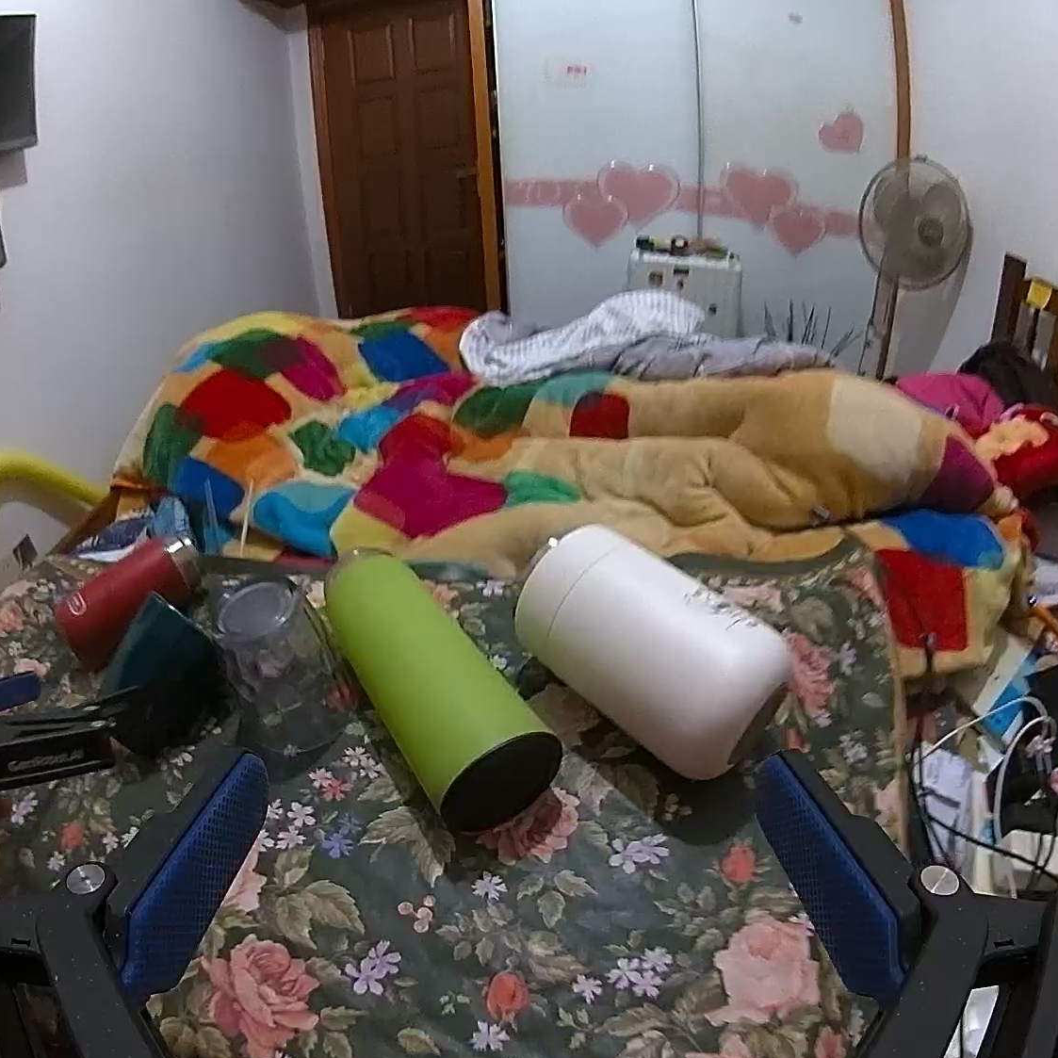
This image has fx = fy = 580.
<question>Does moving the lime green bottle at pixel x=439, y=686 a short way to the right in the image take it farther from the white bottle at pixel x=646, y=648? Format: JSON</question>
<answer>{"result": "no"}</answer>
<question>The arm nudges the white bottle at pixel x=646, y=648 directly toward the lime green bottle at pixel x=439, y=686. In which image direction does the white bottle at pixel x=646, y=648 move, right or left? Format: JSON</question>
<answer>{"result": "left"}</answer>
